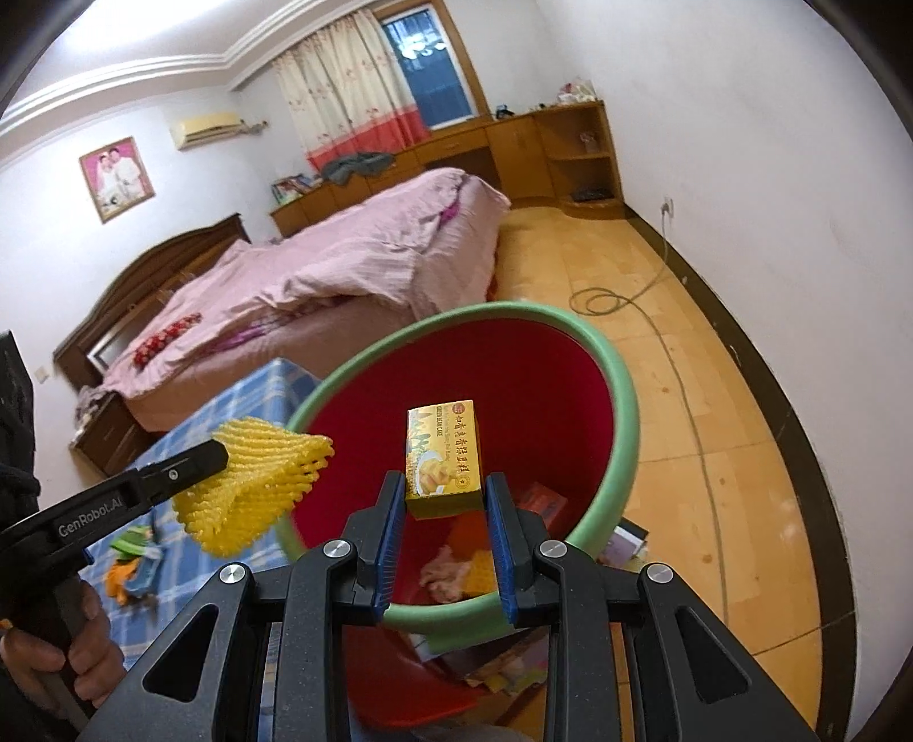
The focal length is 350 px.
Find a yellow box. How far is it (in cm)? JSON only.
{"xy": [442, 451], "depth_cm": 12.4}
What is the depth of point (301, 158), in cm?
290.1
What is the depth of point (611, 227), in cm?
184.2
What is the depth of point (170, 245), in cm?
187.9
